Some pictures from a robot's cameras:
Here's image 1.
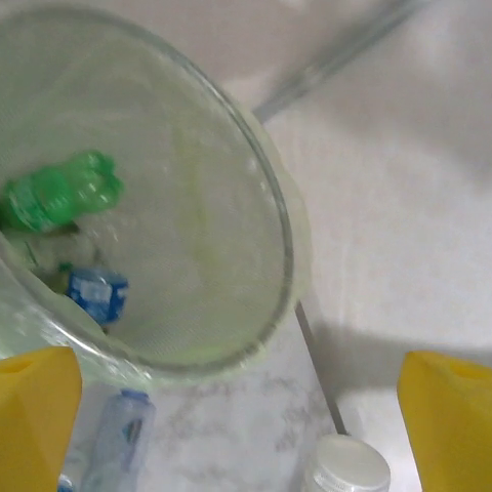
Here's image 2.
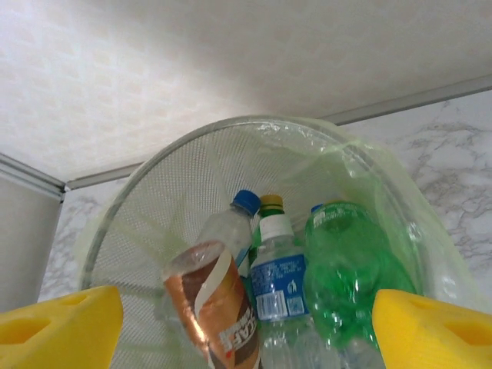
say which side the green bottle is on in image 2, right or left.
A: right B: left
A
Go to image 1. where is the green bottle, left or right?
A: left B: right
A
